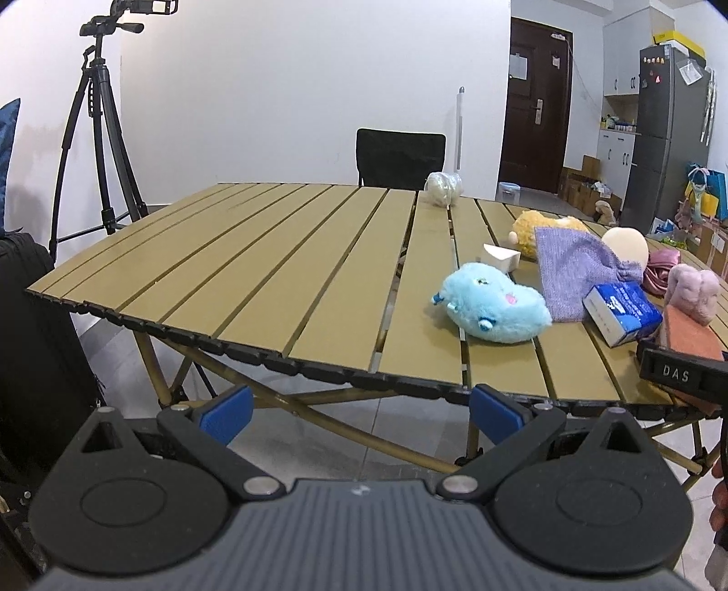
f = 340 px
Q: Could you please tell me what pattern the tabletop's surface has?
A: Parallel slats with dark gaps
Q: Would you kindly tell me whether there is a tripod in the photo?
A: Yes, there is a black tripod on the left side.
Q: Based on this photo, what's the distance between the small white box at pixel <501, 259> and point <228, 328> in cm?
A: Roughly 26.5 centimeters
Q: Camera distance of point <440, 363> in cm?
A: Roughly 21.8 centimeters
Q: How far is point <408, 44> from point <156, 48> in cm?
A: Roughly 175.4 centimeters
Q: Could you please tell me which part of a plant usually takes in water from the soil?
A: The roots
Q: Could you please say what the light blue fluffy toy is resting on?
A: The light blue fluffy toy is resting on the slatted table.
